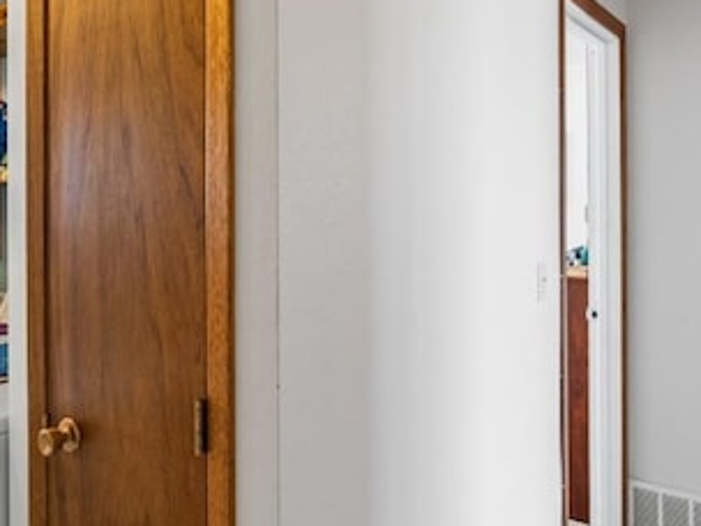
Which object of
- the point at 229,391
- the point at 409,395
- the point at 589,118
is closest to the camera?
the point at 229,391

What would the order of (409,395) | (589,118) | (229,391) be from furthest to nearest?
(589,118) > (409,395) > (229,391)

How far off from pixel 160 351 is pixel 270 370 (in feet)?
0.80

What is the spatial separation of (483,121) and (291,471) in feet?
3.14

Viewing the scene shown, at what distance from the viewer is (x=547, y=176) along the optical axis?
6.86 ft

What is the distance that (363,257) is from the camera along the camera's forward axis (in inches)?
48.4

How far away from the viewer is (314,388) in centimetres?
113

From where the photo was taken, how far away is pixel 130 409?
124 centimetres

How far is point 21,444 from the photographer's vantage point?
4.73ft

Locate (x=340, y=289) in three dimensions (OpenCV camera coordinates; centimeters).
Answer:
(-2, 4, 118)

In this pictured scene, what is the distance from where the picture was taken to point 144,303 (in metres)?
1.21

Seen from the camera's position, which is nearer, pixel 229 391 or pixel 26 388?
pixel 229 391

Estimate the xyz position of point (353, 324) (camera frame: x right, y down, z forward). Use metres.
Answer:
(0.00, 0.10, 1.22)

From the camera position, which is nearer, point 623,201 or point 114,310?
point 114,310

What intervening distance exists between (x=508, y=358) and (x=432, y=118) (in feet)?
2.39

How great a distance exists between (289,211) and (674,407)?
8.10ft

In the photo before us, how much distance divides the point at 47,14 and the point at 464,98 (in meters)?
0.92

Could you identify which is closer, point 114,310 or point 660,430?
point 114,310

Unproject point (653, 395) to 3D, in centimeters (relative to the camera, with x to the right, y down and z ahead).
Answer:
(117, 52, 306)

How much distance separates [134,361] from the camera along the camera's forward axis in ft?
4.03

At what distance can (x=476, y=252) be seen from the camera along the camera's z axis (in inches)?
65.4

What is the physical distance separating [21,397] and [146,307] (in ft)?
1.57

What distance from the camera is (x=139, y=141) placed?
46.8 inches
